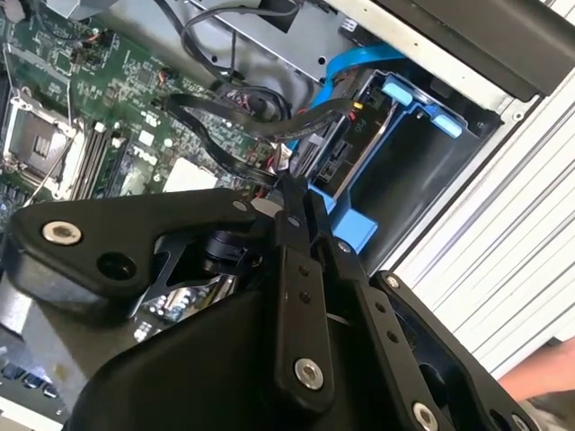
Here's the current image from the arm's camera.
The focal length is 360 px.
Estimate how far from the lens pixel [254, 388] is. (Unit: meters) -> 0.066
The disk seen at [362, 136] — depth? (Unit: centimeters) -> 20.3
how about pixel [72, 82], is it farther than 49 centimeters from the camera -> nope
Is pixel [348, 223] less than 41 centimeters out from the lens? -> yep
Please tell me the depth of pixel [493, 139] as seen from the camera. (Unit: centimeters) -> 17.9
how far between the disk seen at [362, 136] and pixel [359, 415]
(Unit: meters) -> 0.160
